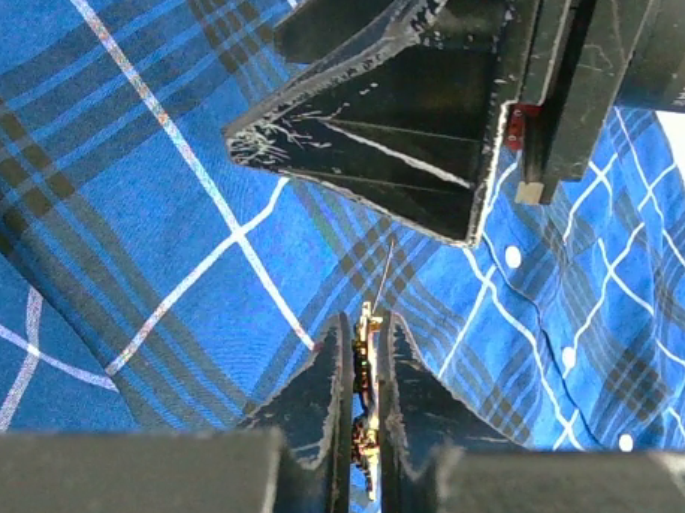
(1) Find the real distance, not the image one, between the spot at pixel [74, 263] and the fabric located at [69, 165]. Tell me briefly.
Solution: 2.9 cm or so.
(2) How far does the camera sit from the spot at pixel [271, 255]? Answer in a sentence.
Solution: It's 22.8 cm away.
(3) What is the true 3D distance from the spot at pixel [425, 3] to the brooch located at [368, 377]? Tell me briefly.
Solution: About 7.8 cm, straight-line.
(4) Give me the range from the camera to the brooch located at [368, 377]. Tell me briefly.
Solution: 10.7 cm or so.
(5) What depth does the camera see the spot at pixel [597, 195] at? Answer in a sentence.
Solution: It's about 40.0 cm away.
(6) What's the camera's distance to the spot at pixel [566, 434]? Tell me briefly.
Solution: About 34.9 cm.
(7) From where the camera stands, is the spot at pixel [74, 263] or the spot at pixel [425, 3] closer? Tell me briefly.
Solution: The spot at pixel [425, 3], it seems.
